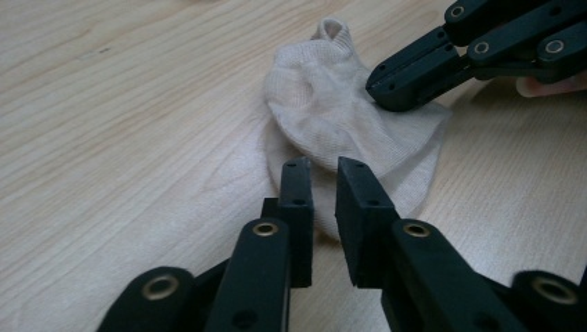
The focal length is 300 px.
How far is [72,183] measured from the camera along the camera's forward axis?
0.424 ft

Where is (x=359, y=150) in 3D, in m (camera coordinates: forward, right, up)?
(0.115, 0.025, 0.006)

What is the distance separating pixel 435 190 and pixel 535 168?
59mm

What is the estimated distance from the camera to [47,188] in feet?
0.417

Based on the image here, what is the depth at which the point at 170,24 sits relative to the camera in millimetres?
184

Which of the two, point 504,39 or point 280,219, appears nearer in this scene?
point 280,219

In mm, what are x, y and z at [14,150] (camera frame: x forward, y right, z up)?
(135, -126, 7)

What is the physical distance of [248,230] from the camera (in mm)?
69

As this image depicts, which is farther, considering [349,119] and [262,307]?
[349,119]

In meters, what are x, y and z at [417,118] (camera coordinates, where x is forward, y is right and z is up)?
(0.146, 0.060, 0.023)

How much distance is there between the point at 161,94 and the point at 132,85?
0.68 inches

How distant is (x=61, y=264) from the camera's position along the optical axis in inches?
4.45

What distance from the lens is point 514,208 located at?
14.1 cm

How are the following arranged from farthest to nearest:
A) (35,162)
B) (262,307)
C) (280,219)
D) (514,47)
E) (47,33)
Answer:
(47,33) > (35,162) > (514,47) > (280,219) > (262,307)

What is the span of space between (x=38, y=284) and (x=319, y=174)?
112mm

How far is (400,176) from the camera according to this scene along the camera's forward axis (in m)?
0.124

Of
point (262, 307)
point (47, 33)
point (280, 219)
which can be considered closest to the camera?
point (262, 307)

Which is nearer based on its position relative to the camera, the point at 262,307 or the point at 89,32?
the point at 262,307

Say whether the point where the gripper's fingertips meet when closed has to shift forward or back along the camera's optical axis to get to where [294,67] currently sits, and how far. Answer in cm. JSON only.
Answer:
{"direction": "forward", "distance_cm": 1.9}

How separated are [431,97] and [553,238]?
8.4 cm

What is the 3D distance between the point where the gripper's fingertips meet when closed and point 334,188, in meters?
0.007

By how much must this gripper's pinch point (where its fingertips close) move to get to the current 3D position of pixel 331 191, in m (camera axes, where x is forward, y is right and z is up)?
(0.002, 0.005, -0.002)

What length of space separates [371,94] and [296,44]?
0.137ft

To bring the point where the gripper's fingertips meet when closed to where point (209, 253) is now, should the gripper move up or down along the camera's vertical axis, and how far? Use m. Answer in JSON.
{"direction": "down", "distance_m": 0.027}

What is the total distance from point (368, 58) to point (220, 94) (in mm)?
92

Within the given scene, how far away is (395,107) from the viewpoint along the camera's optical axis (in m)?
0.143

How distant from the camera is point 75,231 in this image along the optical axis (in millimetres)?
119
